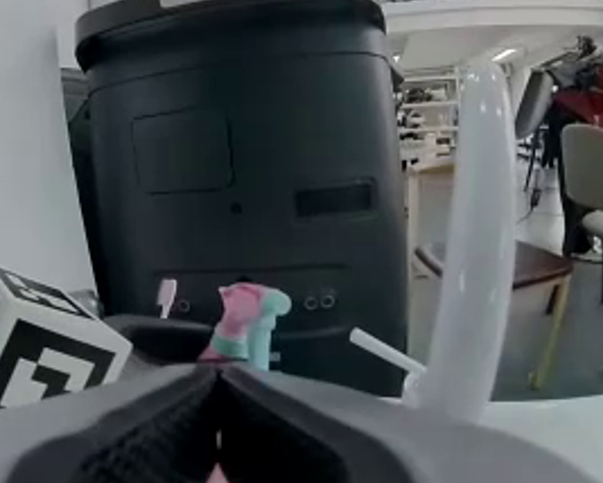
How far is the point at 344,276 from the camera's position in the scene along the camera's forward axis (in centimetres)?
55.7

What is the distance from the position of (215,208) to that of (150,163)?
12.8 centimetres

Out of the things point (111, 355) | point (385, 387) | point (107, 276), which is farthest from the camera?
point (385, 387)

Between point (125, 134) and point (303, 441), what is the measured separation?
531mm

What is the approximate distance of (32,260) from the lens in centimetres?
37.2

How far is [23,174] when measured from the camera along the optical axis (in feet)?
1.143

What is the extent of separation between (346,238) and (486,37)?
623.6cm

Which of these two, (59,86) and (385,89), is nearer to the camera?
(59,86)

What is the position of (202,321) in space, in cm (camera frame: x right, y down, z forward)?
(-16.4, 14.0, 56.1)

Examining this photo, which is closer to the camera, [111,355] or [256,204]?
[111,355]

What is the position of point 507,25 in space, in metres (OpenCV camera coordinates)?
(3.304, -3.099, 4.477)

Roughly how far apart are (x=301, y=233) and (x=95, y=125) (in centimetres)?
38.7

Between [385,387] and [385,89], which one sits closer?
[385,89]

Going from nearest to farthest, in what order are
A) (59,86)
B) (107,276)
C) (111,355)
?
(111,355)
(59,86)
(107,276)

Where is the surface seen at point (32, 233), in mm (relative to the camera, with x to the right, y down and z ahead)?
(-361, -3, 371)

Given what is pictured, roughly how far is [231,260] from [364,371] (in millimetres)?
312

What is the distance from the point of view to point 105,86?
45.4 cm

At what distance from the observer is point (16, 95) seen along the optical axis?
1.054 feet

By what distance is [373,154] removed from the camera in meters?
0.517

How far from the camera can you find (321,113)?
48.4cm

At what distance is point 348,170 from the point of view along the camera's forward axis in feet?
1.680

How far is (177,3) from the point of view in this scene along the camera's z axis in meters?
0.363

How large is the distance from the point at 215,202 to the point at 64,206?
236 mm
